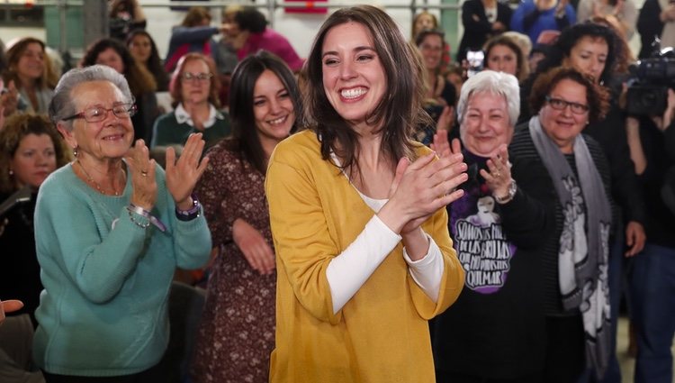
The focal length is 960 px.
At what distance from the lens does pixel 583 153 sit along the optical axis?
3945 millimetres

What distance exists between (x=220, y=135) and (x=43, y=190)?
2591 mm

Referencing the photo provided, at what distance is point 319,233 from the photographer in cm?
201

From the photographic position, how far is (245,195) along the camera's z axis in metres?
3.12

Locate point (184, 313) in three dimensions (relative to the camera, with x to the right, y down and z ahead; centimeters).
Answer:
(-58, 46, 363)

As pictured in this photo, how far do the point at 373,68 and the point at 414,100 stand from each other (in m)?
0.15

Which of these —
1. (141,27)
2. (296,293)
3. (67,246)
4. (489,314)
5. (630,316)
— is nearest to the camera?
(296,293)

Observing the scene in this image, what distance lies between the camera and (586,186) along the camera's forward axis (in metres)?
3.88

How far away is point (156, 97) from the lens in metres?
6.13

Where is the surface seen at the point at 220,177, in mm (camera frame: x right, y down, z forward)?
(-384, -47, 3133)

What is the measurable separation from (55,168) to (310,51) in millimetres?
2031

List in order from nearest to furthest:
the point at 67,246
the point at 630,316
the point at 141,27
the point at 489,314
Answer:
1. the point at 67,246
2. the point at 489,314
3. the point at 630,316
4. the point at 141,27

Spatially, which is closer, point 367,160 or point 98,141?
point 367,160

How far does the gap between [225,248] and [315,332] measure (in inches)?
44.9

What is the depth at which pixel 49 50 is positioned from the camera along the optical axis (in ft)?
23.8

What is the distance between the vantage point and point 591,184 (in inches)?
153

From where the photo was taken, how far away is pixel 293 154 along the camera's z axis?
2057 mm

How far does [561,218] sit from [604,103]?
588 mm

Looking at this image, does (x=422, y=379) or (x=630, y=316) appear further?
(x=630, y=316)

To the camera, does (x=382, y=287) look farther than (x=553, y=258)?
No

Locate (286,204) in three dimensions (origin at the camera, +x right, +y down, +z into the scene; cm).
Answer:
(-11, 3, 202)

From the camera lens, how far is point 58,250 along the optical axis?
2.76m

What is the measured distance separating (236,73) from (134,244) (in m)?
0.88
